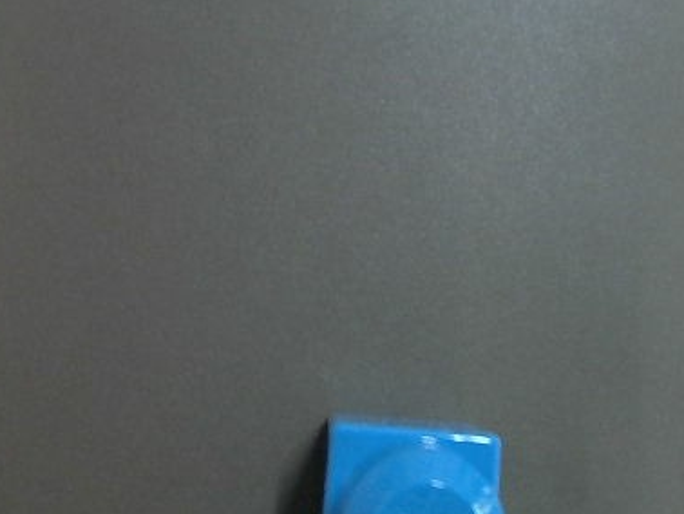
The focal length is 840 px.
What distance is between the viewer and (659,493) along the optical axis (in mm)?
191

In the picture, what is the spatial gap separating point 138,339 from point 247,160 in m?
0.047

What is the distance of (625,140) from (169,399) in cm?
12.4

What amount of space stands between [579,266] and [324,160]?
0.066m

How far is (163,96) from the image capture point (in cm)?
19.8

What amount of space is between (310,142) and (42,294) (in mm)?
69

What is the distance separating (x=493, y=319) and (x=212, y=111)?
0.082 meters

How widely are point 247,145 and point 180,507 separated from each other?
0.269 ft

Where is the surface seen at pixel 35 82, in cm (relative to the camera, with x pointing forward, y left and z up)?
(19.7, 7.1, 4.1)

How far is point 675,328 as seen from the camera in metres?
0.196

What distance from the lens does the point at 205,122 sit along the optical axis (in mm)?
198

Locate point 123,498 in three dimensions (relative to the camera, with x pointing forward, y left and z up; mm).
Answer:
(185, 47, -52)

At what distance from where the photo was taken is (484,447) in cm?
15.7

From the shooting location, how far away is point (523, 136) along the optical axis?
201 millimetres

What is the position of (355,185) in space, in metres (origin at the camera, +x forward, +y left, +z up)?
(0.197, -0.003, 0.017)

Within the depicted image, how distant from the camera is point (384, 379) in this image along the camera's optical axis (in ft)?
0.628

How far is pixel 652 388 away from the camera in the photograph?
0.194 m

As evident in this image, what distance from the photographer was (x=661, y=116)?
0.203m
